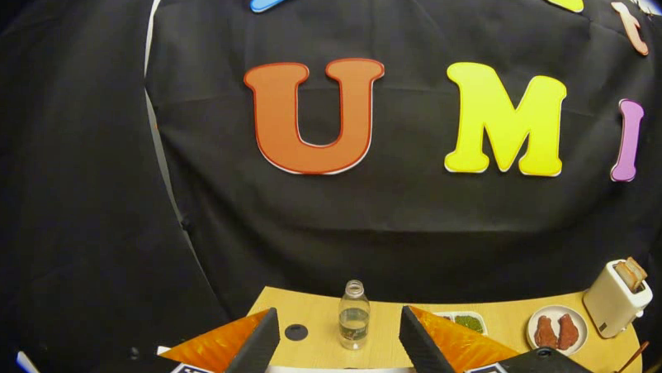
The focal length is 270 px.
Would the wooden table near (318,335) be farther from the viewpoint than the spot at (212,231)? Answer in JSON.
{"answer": false}
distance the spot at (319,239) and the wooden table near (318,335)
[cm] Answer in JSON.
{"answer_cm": 27.5}
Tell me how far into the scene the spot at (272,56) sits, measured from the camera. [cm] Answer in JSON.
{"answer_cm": 54.1}
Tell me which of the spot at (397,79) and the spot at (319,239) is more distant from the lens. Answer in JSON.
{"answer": "spot at (319,239)"}
